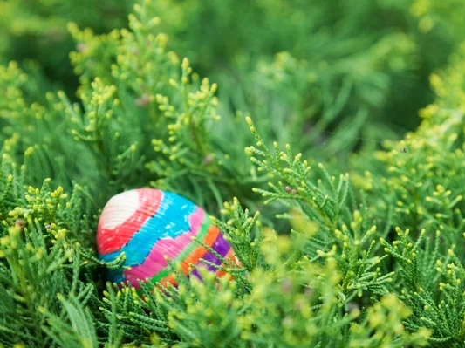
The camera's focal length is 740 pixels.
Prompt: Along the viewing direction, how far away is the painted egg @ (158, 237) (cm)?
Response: 28.9 centimetres

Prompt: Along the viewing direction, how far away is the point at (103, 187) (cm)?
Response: 33.1 centimetres

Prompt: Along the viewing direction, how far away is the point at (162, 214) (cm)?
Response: 29.4 centimetres

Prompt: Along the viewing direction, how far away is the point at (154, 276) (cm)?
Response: 28.7 centimetres

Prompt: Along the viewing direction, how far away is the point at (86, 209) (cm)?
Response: 30.8 centimetres

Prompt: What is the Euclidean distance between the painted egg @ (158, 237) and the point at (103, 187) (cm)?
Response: 5.5 centimetres

